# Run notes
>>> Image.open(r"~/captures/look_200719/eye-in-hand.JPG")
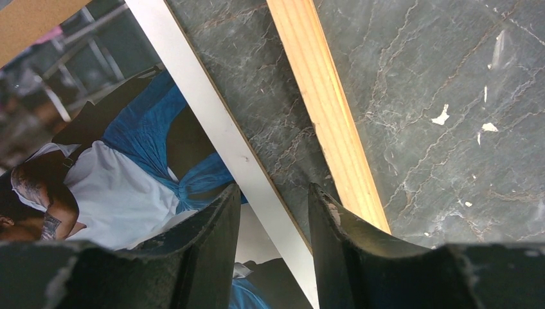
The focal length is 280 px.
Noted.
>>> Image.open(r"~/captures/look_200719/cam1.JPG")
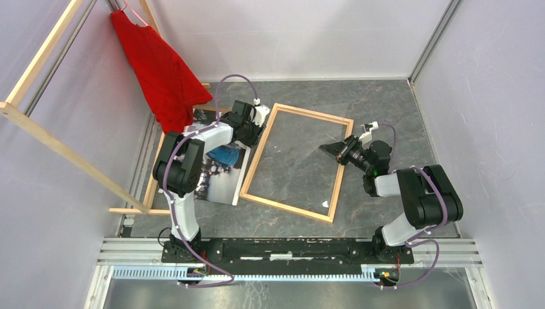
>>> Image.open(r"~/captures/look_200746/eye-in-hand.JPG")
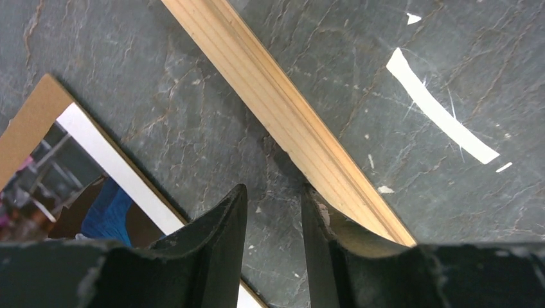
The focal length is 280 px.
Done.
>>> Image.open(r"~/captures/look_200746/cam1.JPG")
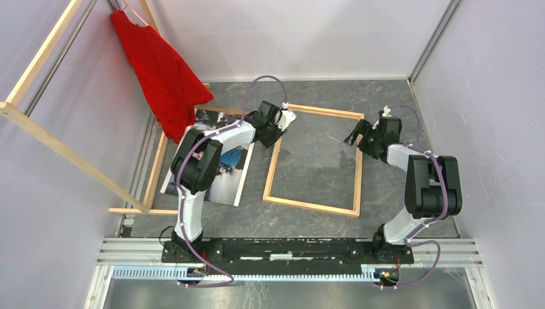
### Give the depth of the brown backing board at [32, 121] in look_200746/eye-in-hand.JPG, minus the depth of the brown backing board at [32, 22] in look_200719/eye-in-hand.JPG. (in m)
0.029

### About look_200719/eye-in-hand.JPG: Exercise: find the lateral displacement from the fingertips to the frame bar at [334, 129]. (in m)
right: 0.029

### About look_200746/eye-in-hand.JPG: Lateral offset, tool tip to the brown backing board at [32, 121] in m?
left: 0.146

